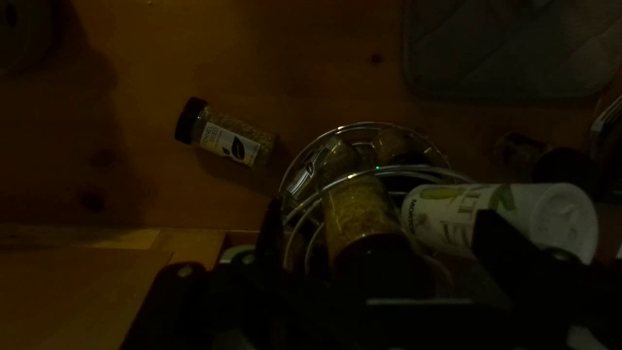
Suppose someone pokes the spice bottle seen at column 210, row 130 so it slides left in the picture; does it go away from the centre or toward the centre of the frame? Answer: Away from the centre.
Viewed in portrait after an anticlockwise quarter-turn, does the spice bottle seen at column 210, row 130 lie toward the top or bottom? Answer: Bottom.
